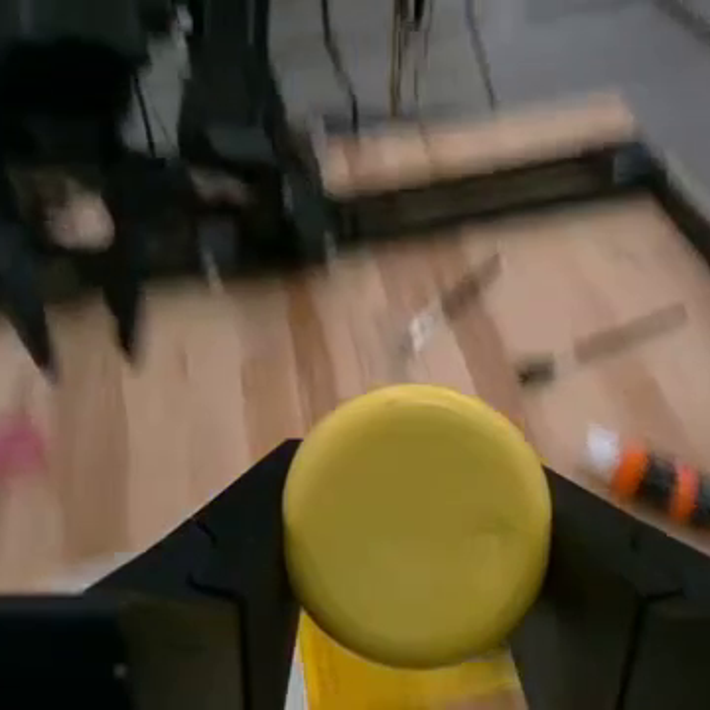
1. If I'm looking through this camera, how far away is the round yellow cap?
7.6 centimetres
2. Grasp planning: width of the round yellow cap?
3.1 centimetres
